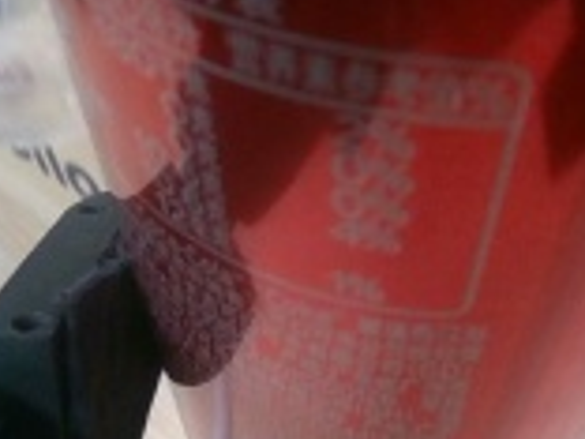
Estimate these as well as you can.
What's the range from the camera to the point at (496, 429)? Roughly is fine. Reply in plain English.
I'd say 72mm.
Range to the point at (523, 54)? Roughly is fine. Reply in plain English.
I'd estimate 42mm.
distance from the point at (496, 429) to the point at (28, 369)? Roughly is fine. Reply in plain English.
Looks like 41mm.
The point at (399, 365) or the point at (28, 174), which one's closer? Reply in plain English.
Pretty sure it's the point at (399, 365).
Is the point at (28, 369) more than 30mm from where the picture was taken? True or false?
True
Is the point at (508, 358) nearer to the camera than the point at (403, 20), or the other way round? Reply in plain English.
It looks like the point at (403, 20) is nearer.
